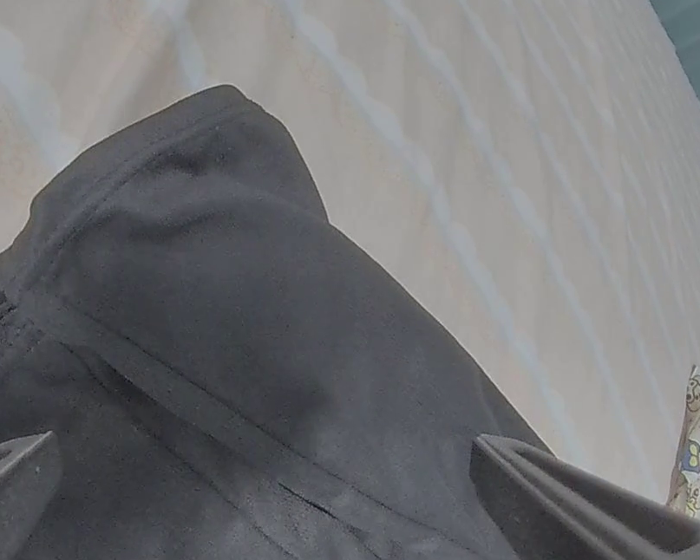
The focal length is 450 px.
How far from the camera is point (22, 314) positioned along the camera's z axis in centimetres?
11.1

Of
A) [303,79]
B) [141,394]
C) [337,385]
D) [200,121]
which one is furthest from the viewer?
[303,79]

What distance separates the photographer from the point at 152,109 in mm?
159

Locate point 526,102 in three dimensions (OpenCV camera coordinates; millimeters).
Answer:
(145, -137, 340)

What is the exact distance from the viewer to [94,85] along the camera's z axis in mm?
146

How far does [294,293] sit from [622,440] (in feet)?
1.228

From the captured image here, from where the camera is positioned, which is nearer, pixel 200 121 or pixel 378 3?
pixel 200 121

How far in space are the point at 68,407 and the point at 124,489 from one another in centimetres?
3.2

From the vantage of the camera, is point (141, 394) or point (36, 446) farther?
point (141, 394)

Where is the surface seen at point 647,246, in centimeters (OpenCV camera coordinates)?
(33.7, -3.0, 47.3)

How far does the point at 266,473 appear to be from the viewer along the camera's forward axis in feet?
0.534

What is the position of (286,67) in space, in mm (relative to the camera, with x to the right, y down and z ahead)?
(-29, -104, 204)

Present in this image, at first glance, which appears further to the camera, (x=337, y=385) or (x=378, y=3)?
(x=378, y=3)

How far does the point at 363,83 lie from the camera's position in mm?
234

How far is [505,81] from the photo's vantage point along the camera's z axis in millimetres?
326

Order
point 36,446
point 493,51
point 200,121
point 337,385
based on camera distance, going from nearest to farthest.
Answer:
point 36,446
point 200,121
point 337,385
point 493,51

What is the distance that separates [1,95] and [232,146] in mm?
92

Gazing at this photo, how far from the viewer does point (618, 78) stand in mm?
514

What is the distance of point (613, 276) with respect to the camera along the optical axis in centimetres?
39.9

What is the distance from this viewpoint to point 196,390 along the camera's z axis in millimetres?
148

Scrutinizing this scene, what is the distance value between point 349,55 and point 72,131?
153 millimetres

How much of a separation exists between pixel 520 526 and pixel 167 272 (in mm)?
125

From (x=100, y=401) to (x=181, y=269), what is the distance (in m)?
0.052
